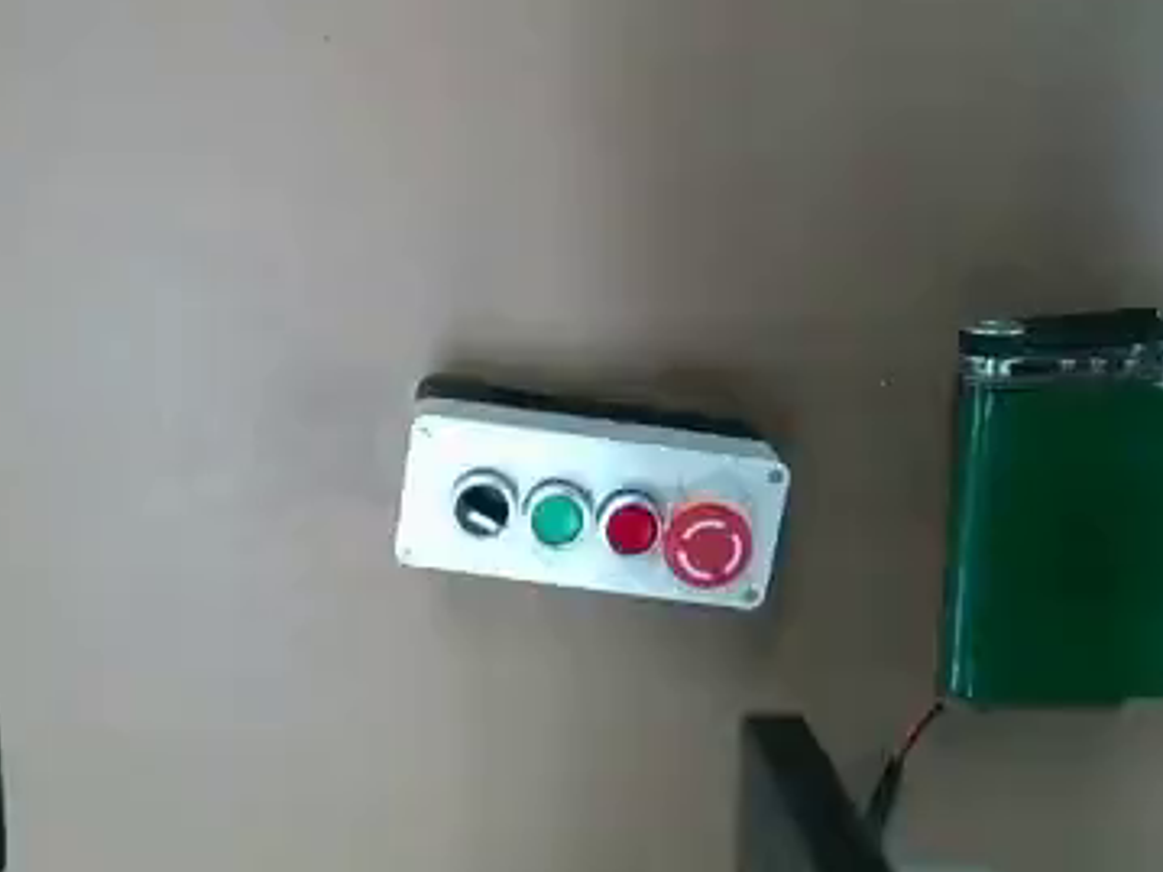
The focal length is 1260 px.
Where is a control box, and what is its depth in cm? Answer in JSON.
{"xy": [575, 494], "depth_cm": 55.6}
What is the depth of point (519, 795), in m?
0.667
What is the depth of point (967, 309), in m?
0.612
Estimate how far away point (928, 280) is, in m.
0.609
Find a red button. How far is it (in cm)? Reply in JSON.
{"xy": [711, 536], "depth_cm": 54.4}
